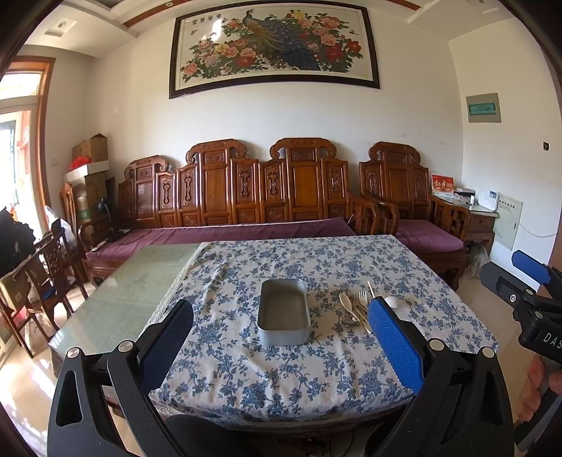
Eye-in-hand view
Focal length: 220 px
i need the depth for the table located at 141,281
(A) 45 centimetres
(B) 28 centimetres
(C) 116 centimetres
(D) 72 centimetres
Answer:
(D) 72 centimetres
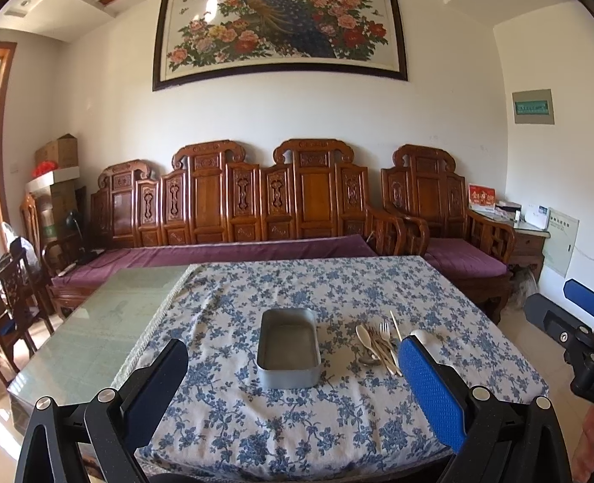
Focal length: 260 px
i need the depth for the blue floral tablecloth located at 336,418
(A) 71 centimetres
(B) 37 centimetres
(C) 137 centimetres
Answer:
(B) 37 centimetres
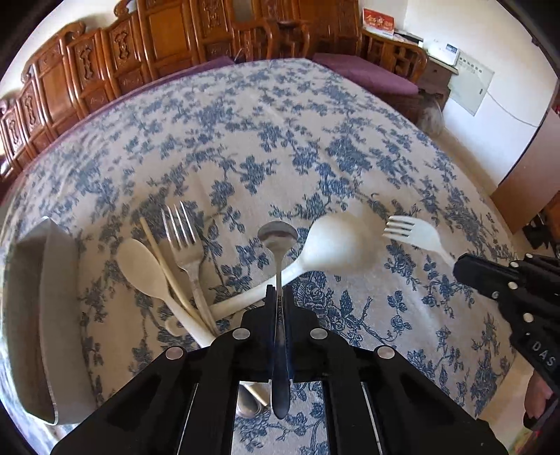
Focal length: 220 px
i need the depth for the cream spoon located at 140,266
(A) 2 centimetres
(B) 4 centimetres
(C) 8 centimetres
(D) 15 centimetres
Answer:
(D) 15 centimetres
